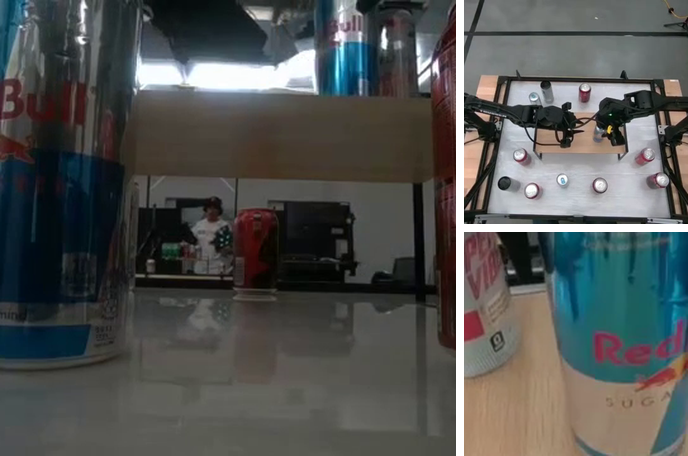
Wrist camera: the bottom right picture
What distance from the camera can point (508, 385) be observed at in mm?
238

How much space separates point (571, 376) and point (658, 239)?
0.06 metres

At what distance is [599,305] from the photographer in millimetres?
131

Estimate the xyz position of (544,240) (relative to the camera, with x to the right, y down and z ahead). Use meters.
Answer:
(-0.009, -0.029, 0.130)

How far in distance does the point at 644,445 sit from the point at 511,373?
0.10 m

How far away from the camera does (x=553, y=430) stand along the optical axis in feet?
0.69

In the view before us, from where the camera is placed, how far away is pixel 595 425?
0.559ft

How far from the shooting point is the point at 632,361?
14.4cm

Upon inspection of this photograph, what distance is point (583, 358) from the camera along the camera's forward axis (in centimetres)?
15.0

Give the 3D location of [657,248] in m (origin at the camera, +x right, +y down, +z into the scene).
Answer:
(0.020, -0.023, 0.116)

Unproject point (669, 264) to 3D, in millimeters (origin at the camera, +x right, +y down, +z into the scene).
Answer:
(24, -20, 120)

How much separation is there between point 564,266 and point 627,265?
0.02 metres

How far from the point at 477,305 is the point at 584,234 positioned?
11.4cm

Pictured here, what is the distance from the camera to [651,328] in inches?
5.31

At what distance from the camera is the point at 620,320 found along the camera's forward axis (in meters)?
0.13

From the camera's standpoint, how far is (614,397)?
0.514 feet
